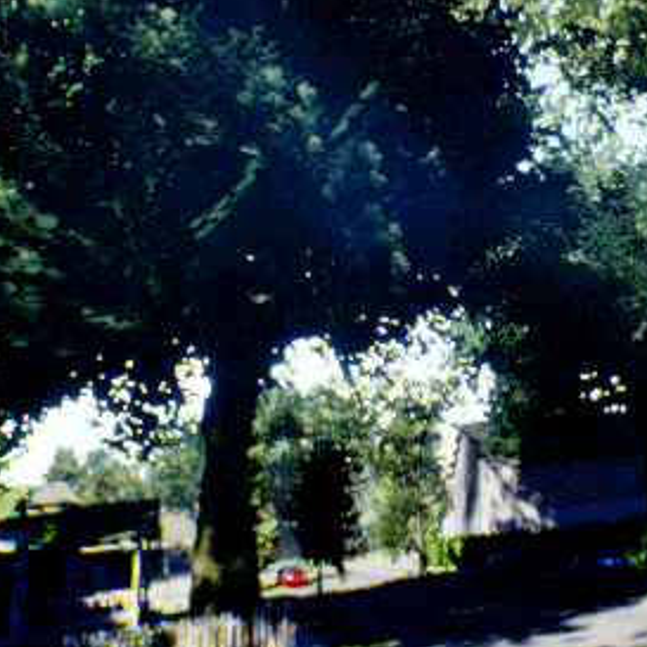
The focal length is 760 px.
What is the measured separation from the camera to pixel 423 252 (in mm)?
22913

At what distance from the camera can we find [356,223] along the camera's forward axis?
1942 centimetres

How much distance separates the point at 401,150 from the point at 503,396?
1379 inches

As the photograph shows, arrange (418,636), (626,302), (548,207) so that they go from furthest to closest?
(626,302) → (548,207) → (418,636)

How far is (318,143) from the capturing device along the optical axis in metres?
17.8

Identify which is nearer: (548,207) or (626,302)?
(548,207)

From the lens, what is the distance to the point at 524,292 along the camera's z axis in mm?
39451

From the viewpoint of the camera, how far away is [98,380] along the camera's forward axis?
3133 cm

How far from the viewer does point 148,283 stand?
835 inches

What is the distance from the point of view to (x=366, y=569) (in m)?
78.5

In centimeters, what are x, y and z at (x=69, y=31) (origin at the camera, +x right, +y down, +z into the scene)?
(-624, -756, 2016)

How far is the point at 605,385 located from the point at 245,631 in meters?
31.9

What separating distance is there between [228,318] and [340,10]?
9116mm

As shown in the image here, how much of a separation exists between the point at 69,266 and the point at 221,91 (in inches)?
365

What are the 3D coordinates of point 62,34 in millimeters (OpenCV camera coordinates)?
(-6714, -7855, 21138)

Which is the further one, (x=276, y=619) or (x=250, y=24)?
(x=276, y=619)

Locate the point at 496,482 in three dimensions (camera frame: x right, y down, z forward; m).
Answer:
(14.37, 12.42, 61.98)

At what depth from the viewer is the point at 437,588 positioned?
45.1 metres

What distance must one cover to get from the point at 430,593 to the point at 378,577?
22.1 metres

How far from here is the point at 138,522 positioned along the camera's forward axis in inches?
1844

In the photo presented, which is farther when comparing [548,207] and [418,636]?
[548,207]

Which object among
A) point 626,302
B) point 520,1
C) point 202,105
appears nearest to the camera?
point 202,105

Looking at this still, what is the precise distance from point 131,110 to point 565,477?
53112 millimetres
